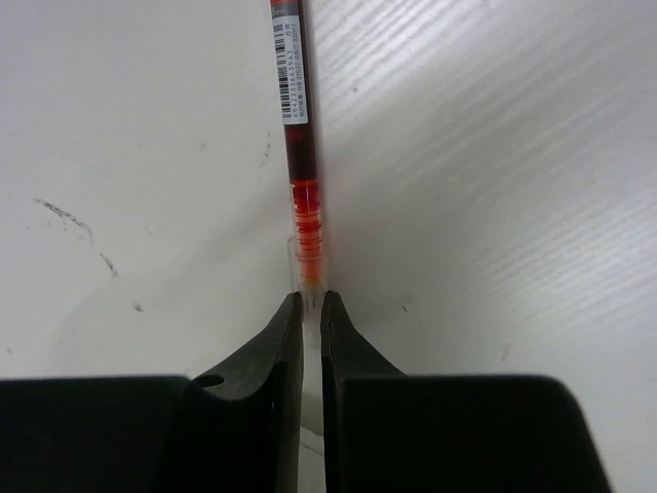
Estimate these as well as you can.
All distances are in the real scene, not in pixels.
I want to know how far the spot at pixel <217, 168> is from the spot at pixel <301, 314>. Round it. 7 centimeters.
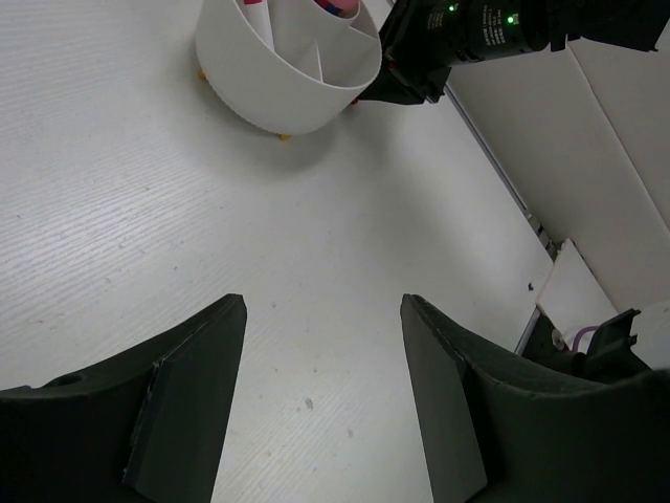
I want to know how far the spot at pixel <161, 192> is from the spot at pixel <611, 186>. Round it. 63 centimeters.
